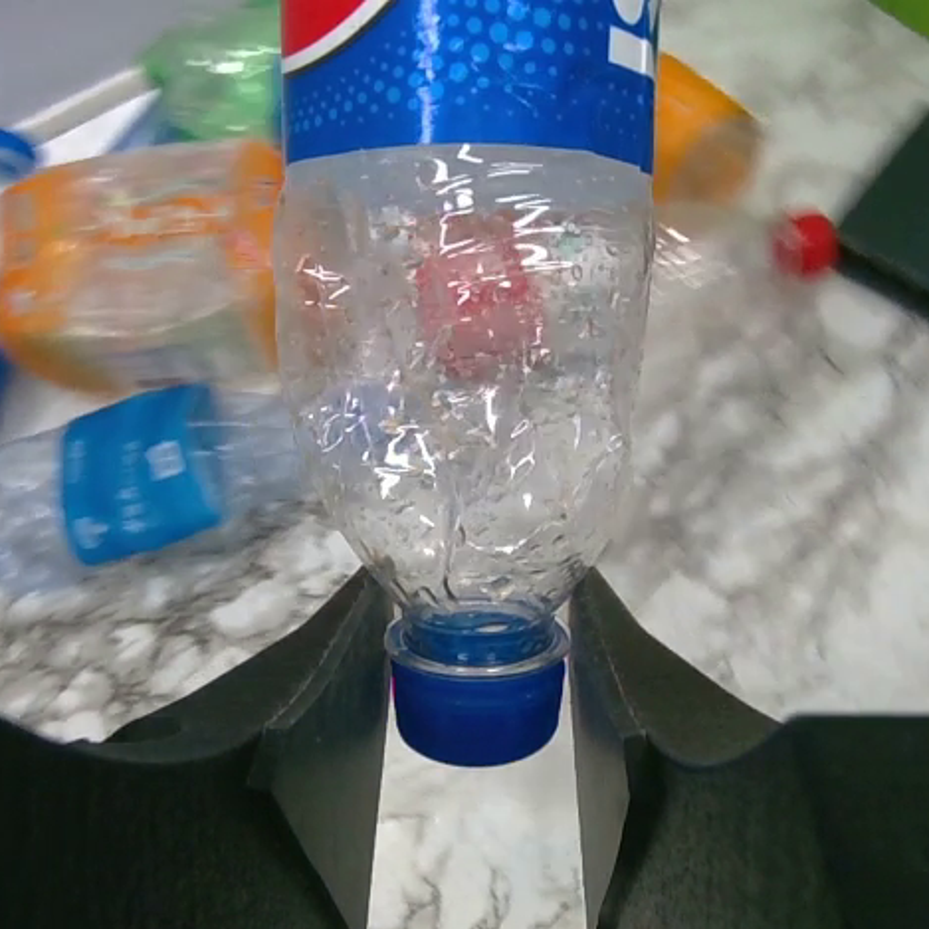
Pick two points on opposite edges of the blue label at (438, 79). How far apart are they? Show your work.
Real span: about 4.9 cm
Opposite edges: (285, 75), (653, 86)
Span in the image = sqrt((653 - 285)^2 + (86 - 75)^2) = 368 px
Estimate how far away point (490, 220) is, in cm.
9.7
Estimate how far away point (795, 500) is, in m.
0.352
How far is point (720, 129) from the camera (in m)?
0.355
